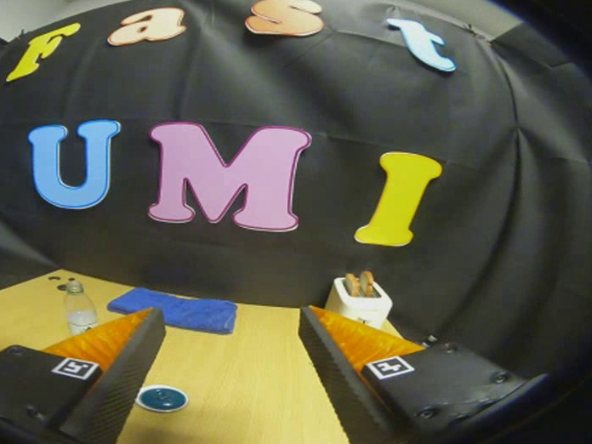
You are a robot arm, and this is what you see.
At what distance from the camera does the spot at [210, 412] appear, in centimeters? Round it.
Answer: 34
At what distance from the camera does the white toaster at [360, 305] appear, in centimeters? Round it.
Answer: 58
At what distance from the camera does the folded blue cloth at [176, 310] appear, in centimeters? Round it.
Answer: 67
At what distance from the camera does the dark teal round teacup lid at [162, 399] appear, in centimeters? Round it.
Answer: 33
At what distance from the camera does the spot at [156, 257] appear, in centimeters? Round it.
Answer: 68
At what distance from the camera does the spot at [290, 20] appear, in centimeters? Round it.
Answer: 55
